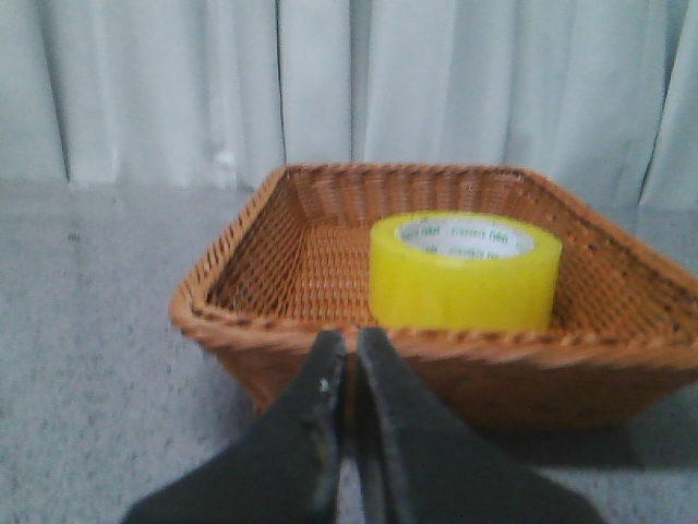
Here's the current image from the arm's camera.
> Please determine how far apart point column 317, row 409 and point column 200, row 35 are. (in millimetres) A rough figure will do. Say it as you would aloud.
six hundred twenty-five millimetres
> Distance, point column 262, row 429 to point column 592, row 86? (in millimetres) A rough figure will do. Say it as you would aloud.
six hundred nineteen millimetres
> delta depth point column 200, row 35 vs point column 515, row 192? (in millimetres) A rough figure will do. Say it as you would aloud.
one hundred thirty-two millimetres
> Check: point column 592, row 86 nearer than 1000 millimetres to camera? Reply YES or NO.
YES
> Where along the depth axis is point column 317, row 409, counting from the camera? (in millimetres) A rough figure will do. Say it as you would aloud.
seventy-eight millimetres
